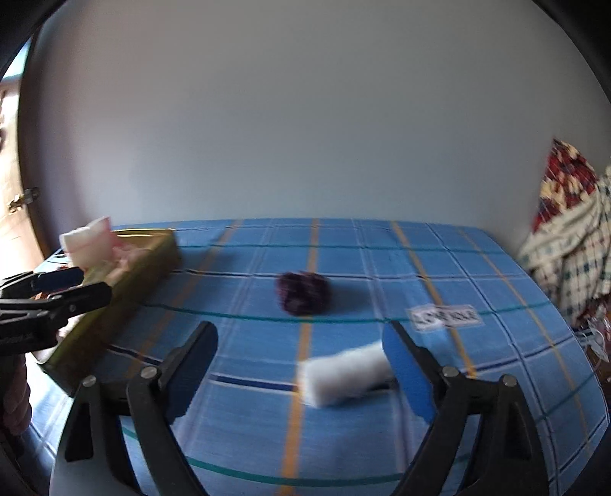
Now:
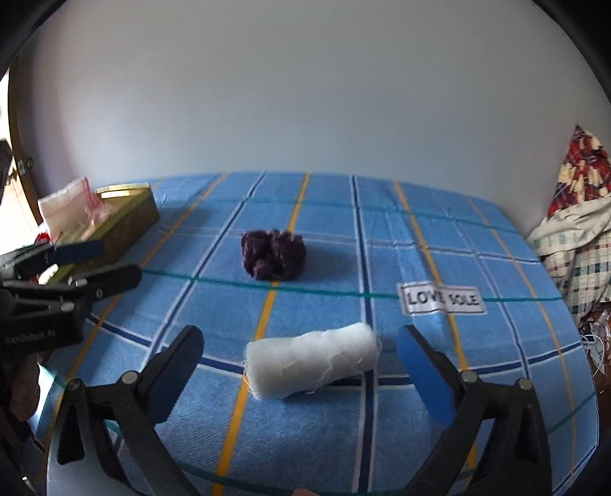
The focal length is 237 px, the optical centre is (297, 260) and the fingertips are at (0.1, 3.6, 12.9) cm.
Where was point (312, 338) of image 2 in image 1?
[352, 354]
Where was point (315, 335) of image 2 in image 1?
[353, 351]
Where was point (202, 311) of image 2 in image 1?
[249, 344]
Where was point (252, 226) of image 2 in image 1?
[277, 268]
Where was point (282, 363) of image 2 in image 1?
[334, 374]
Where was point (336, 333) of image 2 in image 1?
[369, 350]
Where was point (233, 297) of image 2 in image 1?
[274, 330]
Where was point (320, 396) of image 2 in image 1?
[363, 401]
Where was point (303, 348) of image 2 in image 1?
[348, 362]
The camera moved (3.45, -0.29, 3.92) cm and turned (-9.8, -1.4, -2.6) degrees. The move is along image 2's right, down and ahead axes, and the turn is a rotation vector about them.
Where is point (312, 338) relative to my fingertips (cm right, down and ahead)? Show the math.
Same point in image 1: (352, 354)
Lens distortion: too large to triangulate
Depth ≈ 13.1 cm
Right of the camera ≈ 0.8 cm
Down from the camera ≈ 4.5 cm
Offset = (right, down, depth) - fingertips = (0.8, 4.5, 13.1) - (0.1, 3.6, 12.9) = (0.7, 0.9, 0.2) cm
Would closing now pinch that exact spot? yes
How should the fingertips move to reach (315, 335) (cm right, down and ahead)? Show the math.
Same point in image 1: (353, 351)
Lens distortion: too large to triangulate
Depth ≈ 13.4 cm
Right of the camera ≈ 1.0 cm
Down from the camera ≈ 4.4 cm
Offset = (right, down, depth) - fingertips = (1.0, 4.4, 13.4) - (0.1, 3.6, 12.9) = (0.9, 0.8, 0.5) cm
Would closing now pinch that exact spot? yes
